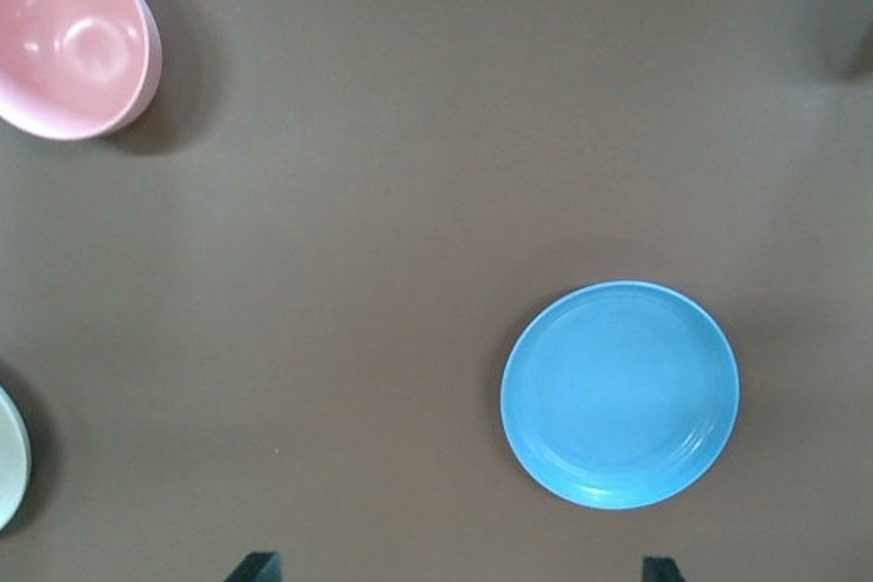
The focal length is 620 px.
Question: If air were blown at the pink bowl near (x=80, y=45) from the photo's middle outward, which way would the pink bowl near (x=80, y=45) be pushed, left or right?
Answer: Left

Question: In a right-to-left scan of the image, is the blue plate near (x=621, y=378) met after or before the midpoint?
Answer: Before

